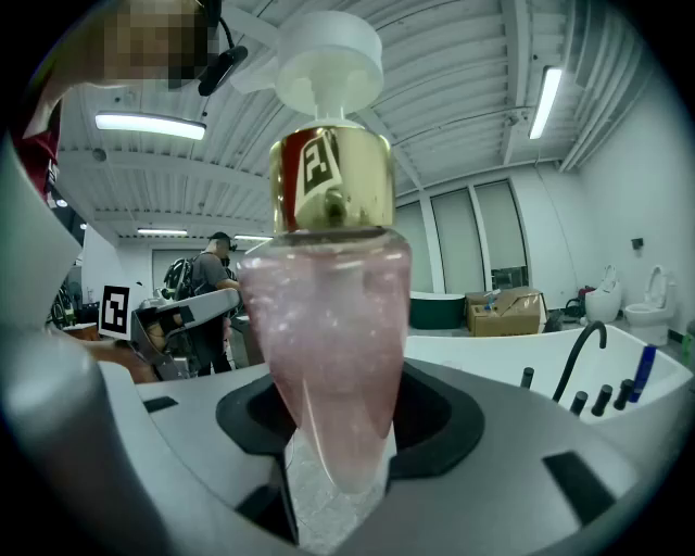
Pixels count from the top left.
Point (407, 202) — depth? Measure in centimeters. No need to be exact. ~357cm
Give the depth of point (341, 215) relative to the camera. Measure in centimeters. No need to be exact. ~6cm
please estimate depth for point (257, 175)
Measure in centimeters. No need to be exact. ~241cm
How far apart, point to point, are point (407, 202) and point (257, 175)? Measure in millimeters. ~3227mm
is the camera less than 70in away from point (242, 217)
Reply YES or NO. NO
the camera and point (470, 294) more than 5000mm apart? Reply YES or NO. NO
